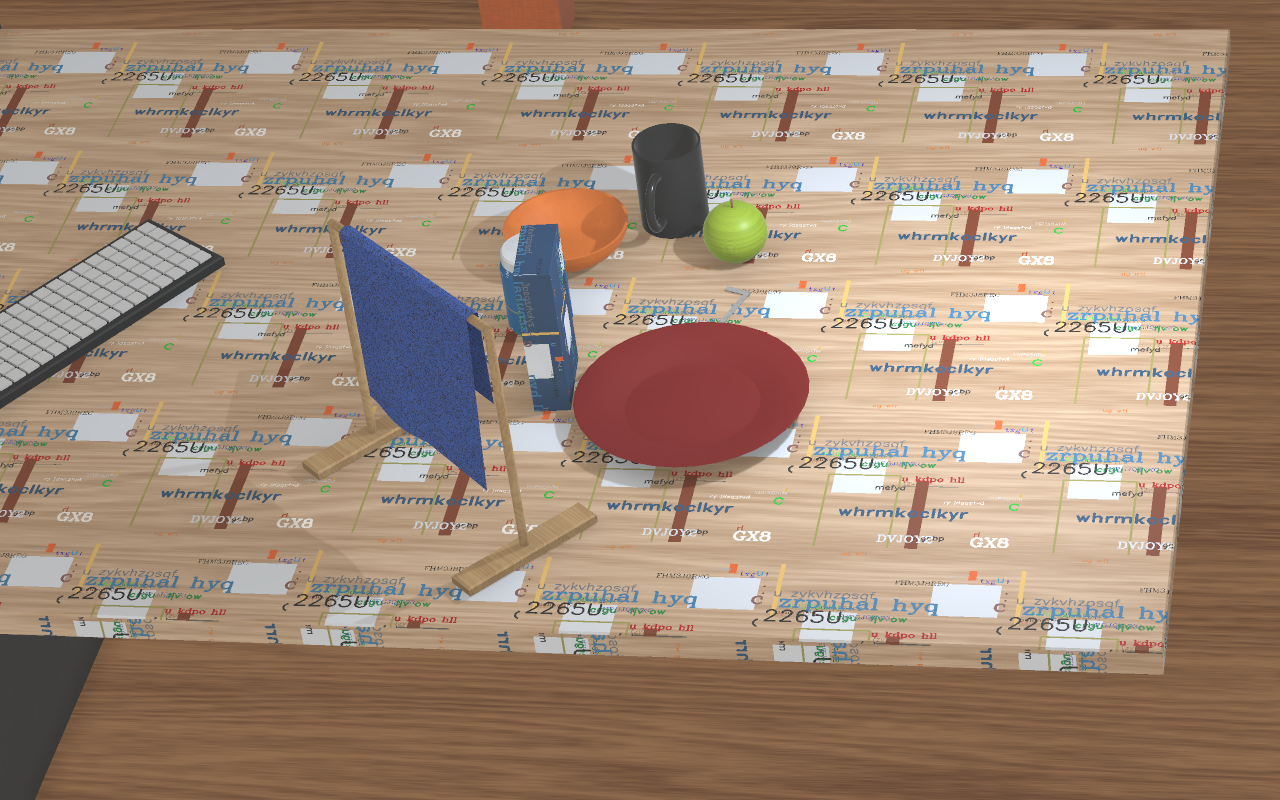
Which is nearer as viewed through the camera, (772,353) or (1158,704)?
(772,353)

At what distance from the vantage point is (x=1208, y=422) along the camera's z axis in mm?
5259

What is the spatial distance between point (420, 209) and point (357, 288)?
1.661 feet

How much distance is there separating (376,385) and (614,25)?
2.448 meters

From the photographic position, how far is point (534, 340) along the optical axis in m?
3.935

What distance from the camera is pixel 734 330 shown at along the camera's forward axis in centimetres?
403.6

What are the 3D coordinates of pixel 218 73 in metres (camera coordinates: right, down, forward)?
(-0.506, -0.392, 4.595)

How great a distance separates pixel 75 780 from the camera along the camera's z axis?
16.197 ft

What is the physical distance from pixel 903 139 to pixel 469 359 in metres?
0.824

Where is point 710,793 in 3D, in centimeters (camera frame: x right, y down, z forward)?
(8.8, 49.1, 478.4)

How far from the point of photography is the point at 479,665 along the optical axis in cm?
502.7

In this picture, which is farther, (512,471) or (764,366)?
(764,366)

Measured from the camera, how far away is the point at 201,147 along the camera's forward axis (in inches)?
175.95

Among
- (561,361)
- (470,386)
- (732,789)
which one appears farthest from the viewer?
(732,789)

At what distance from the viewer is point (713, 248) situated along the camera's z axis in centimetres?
413.8

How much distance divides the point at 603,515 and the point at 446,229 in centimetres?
56.1

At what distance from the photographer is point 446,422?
378.2 cm
